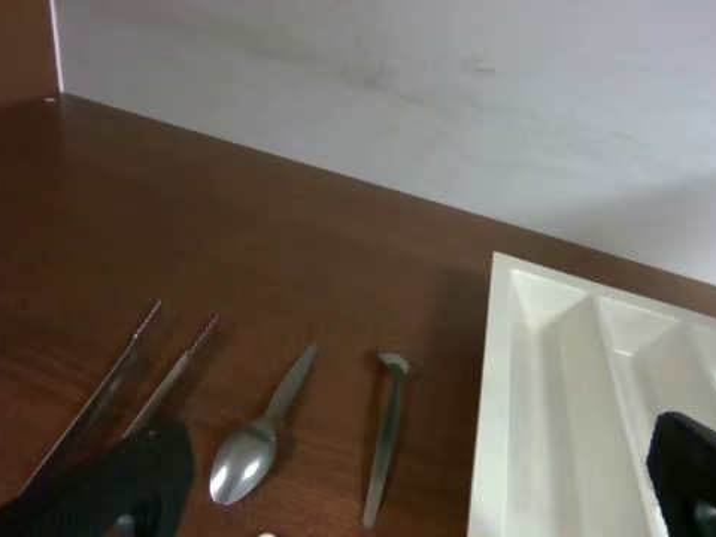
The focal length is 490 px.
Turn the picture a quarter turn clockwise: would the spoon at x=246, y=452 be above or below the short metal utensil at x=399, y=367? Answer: above
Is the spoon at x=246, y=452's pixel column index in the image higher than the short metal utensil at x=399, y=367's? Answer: no
